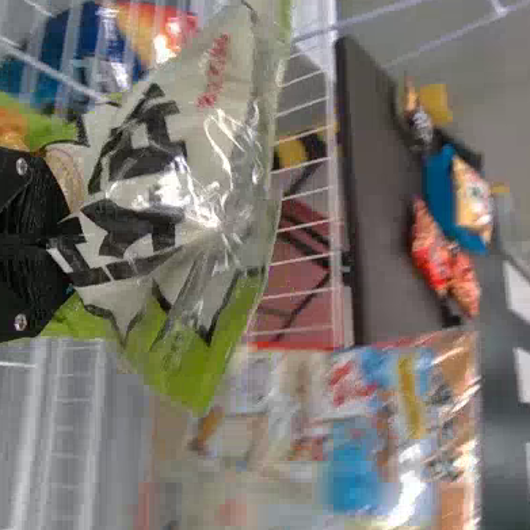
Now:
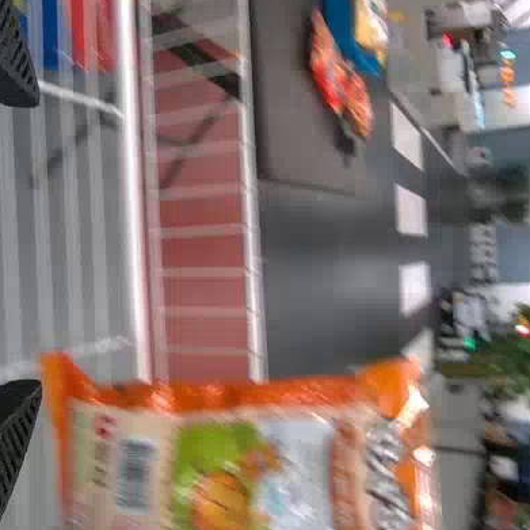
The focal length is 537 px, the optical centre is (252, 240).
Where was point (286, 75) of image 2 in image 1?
[388, 262]
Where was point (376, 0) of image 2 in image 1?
[478, 186]
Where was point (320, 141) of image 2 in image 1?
[425, 324]
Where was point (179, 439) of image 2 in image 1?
out of view
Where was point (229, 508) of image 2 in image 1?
out of view
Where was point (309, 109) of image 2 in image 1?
[412, 292]
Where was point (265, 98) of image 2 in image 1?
[365, 287]
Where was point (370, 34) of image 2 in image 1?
[474, 218]
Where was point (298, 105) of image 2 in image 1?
[401, 290]
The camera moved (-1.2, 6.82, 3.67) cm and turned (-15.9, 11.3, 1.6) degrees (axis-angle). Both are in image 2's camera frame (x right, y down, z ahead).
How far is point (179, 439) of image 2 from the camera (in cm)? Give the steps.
In image 1: out of view, so can't triangulate
Depth ≈ 27.4 cm
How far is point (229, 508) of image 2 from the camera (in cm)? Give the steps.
In image 1: out of view, so can't triangulate
Depth ≈ 26.7 cm
